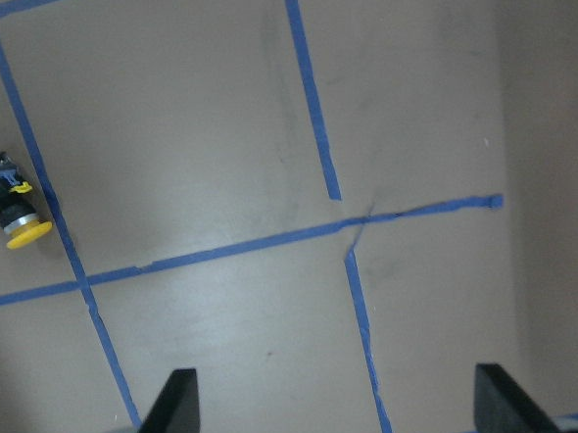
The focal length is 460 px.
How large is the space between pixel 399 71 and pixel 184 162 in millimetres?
189

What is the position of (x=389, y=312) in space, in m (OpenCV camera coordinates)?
(0.090, 0.087, 0.407)

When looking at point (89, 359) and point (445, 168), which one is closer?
point (445, 168)

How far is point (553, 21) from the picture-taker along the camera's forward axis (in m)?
0.333

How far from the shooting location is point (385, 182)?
1.233ft

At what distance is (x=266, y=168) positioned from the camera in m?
0.380

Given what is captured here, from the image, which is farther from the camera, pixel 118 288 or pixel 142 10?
pixel 118 288

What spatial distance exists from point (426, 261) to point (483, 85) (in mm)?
150

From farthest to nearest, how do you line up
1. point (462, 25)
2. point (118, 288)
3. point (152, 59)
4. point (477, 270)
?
point (118, 288) → point (477, 270) → point (152, 59) → point (462, 25)

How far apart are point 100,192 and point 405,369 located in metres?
0.317

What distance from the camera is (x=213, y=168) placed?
38.4 cm

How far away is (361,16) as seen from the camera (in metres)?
0.343

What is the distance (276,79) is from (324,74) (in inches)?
1.50

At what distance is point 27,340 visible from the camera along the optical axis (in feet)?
1.455

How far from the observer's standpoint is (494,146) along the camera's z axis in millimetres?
361

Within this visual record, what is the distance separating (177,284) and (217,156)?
0.124 meters

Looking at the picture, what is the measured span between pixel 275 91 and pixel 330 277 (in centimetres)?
16.6

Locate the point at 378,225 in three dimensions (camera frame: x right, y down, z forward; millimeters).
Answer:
(76, 8, 386)

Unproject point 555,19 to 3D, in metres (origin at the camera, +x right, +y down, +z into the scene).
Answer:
(0.199, -0.148, 0.333)

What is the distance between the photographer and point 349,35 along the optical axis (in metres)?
0.347

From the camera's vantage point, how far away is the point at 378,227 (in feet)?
1.268

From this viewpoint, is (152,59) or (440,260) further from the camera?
(440,260)

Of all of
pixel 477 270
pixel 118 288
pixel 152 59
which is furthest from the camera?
pixel 118 288
